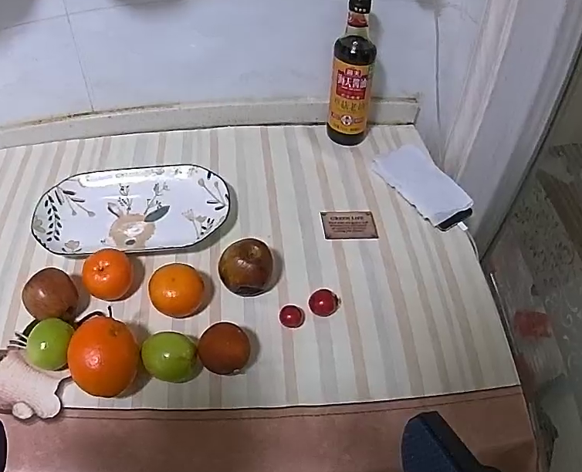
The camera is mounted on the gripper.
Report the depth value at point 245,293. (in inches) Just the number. 21.9
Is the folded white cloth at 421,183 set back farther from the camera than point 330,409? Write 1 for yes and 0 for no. 1
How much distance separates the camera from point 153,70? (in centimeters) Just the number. 68.8
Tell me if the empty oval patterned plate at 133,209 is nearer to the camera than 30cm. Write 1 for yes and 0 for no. 0
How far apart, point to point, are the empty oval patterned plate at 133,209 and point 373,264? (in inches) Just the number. 13.0
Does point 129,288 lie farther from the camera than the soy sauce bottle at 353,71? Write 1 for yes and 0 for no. 0
